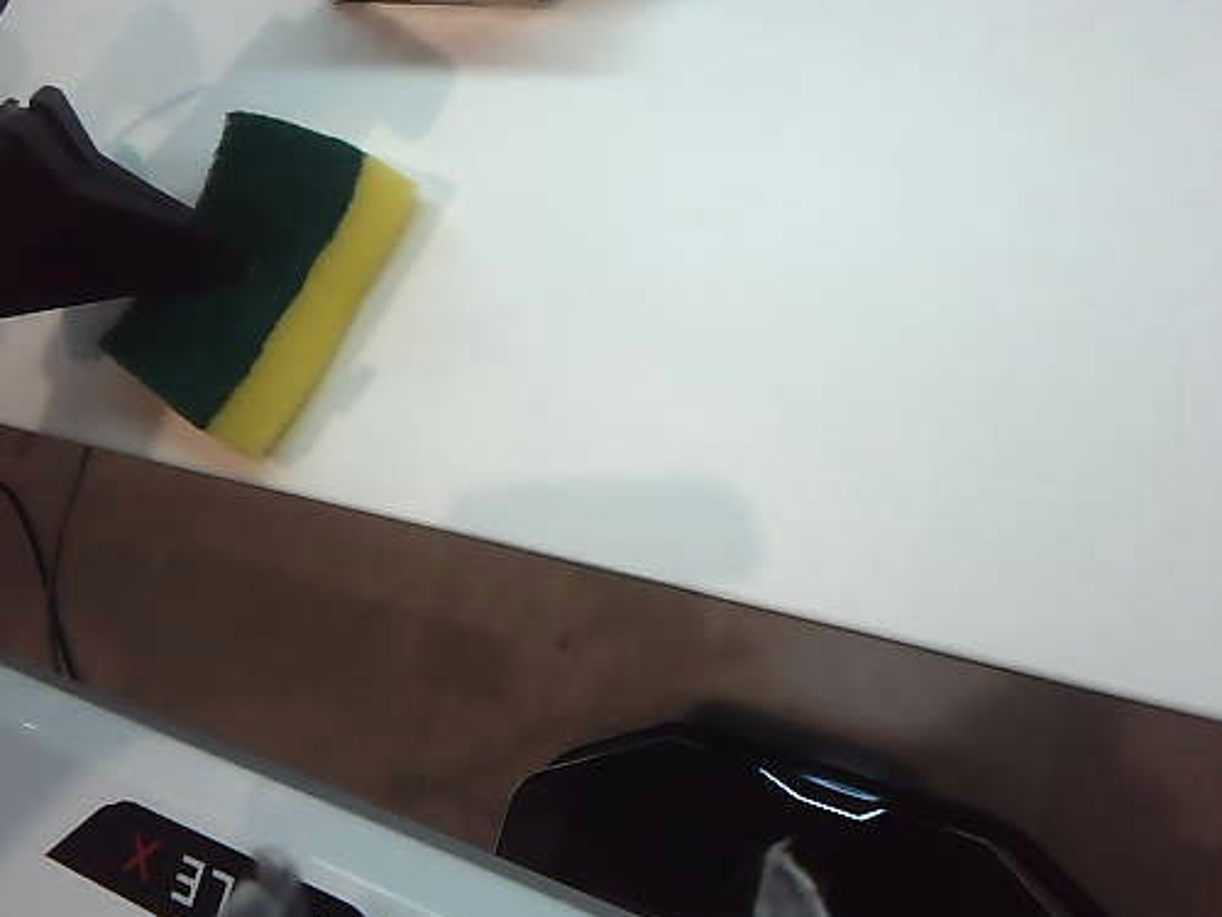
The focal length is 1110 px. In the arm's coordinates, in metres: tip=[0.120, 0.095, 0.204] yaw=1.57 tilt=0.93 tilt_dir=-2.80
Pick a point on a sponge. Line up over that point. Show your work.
Sponge: at (314, 211)
Spot straight below the gripper: (1125, 810)
Offset right in the image ~ -0.180 m
Offset up in the image ~ 0.181 m
Image right, in the arm's axes = (cos(yaw), sin(yaw)) = (cos(1.57), sin(1.57)) = (0.001, 1.000)
Image up, in the arm's axes = (-sin(yaw), cos(yaw)) = (-1.000, 0.001)
Move = offset right * image right + offset up * image up = -0.180 * (0.001, 1.000) + 0.181 * (-1.000, 0.001) = (-0.181, -0.180) m
Target = tip + move = (0.120, 0.095) + (-0.181, -0.180) = (-0.061, -0.085) m
Length of the move = sqrt((-0.181)**2 + (-0.180)**2) = 0.255 m
Lined up before moving (within 0.02 m)? 0.255 >= 0.02, so no
